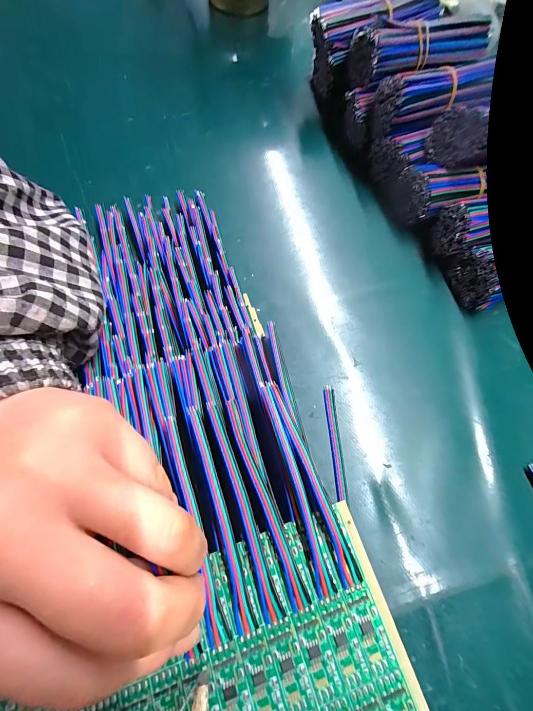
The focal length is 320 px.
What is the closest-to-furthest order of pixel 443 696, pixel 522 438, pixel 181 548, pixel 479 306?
pixel 181 548 < pixel 443 696 < pixel 522 438 < pixel 479 306

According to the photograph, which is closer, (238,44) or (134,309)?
(134,309)

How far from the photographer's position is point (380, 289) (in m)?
0.248

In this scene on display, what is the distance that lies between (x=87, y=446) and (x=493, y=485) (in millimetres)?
225

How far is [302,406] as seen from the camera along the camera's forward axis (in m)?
0.210

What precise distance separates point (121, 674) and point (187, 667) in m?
0.048

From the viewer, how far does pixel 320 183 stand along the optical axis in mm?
275

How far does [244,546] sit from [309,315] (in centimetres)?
15.0

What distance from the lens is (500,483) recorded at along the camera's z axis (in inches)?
7.88

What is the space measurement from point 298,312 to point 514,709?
0.244 metres

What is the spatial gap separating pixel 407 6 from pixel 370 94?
72mm

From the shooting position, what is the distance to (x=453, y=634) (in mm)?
173

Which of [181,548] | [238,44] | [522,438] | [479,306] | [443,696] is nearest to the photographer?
[181,548]

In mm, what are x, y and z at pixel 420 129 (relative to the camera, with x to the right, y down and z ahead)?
(116, -170, 245)

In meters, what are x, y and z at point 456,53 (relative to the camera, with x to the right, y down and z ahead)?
(0.147, -0.233, 0.250)

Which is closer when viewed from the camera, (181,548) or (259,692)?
(181,548)

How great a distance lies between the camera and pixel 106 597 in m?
0.084

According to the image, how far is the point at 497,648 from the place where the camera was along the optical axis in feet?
0.566

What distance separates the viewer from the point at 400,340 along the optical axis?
0.229 m

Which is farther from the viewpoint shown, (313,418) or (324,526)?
(313,418)

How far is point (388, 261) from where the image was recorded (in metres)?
0.258

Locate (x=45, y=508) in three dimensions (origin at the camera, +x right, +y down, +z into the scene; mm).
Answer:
(-60, 42, 88)

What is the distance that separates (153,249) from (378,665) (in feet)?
0.818
